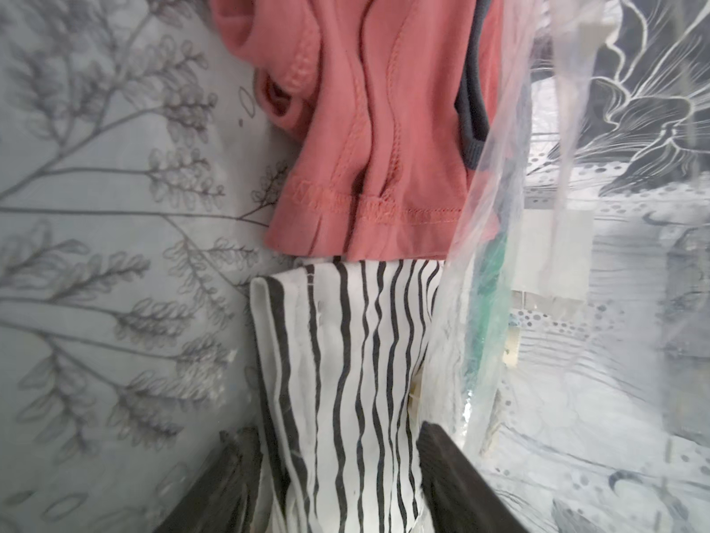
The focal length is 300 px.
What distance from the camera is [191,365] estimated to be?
0.074m

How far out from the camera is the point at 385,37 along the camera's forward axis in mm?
99

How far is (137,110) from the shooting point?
0.059 m

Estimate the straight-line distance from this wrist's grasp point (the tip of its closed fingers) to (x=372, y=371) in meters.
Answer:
0.059

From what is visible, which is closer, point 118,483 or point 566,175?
point 118,483

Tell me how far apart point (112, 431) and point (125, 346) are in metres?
0.017

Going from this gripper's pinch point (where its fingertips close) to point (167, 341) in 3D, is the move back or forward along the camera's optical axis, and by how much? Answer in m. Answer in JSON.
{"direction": "back", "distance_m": 0.027}

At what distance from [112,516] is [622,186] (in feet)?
2.533

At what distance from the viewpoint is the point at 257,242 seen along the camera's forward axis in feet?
0.288

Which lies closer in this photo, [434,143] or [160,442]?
[160,442]

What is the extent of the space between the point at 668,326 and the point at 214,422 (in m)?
0.928

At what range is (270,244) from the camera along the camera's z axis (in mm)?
89

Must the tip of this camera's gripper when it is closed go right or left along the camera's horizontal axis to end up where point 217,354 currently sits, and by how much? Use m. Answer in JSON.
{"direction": "left", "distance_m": 0.031}

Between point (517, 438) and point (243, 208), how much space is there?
0.894 meters

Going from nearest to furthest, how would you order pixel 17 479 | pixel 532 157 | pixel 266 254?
pixel 17 479, pixel 266 254, pixel 532 157

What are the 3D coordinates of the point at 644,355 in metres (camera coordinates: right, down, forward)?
(0.620, 0.180, 0.696)

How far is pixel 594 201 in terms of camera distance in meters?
0.637

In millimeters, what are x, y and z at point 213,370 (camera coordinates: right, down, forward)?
(-39, 27, 80)

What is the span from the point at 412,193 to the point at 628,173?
61.6 centimetres

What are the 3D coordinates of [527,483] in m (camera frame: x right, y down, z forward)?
(0.393, 0.468, 0.722)

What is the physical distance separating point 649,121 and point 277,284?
59.6cm

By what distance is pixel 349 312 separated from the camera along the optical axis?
0.407ft

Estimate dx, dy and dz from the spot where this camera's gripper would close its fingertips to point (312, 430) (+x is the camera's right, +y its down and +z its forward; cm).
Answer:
(-0.9, 0.5, 1.3)

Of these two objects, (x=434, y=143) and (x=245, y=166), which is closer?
(x=245, y=166)

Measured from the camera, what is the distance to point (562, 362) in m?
0.769

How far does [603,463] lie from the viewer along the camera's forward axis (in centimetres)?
67.6

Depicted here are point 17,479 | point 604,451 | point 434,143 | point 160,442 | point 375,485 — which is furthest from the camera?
point 604,451
